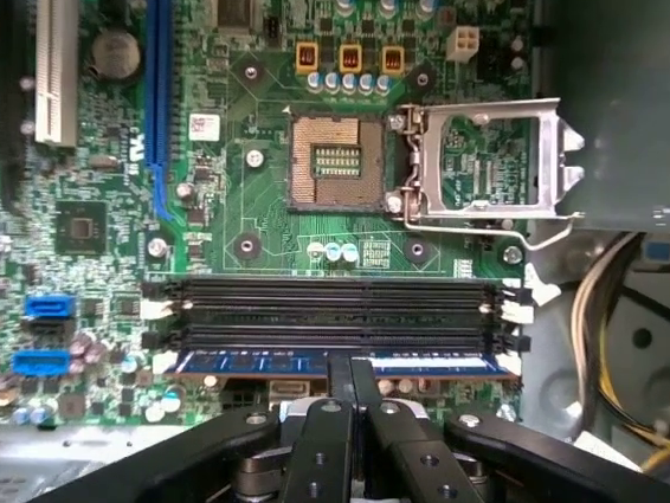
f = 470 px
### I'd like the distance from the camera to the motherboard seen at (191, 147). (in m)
0.204 m

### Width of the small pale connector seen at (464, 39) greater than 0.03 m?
No

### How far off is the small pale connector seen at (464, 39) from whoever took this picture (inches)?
7.6 in

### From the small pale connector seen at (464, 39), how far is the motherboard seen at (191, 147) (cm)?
12.5 cm

